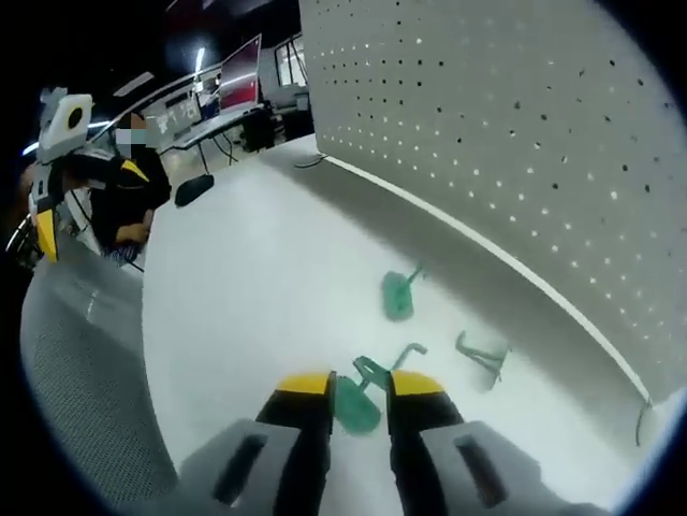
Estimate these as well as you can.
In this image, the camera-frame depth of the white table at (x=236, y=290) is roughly 20.5 cm.
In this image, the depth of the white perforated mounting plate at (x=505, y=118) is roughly 13.0 cm.
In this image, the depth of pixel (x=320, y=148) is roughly 39.9 cm.
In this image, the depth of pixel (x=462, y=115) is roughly 16.2 cm.
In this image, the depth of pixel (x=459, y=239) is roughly 23.3 cm.
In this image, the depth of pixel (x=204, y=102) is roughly 308.6 cm.
